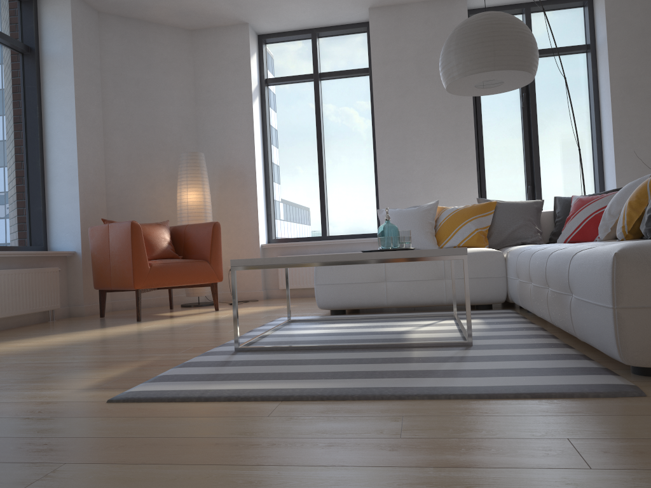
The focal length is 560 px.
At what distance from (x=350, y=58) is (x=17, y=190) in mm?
3699

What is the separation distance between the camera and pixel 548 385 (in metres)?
1.71

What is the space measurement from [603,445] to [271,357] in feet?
4.85

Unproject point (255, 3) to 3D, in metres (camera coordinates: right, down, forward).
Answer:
(-0.70, -2.41, 5.65)

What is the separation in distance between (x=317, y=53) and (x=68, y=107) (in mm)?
2694

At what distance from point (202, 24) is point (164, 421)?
17.7 ft

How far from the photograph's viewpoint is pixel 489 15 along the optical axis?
11.0 ft

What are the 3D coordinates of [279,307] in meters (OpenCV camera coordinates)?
(-0.41, 0.57, 5.05)

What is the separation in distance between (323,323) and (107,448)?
224 cm

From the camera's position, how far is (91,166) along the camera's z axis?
5375 millimetres

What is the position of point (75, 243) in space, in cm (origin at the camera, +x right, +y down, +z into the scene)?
(-229, 0, 516)

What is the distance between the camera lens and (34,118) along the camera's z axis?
204 inches

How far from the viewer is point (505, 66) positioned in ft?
10.7

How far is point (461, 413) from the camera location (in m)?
1.51

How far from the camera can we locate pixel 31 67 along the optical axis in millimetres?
5190

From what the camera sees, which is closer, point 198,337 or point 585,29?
point 198,337

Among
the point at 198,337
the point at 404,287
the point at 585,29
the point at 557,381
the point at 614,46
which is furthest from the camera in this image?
the point at 585,29

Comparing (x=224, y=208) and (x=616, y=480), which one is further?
(x=224, y=208)

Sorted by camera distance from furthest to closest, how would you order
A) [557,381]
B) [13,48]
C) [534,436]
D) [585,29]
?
1. [585,29]
2. [13,48]
3. [557,381]
4. [534,436]

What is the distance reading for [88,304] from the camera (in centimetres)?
521

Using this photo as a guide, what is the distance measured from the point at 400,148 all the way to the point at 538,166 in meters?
1.47

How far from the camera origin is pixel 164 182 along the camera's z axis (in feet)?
19.5

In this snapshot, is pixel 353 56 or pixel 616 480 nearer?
pixel 616 480
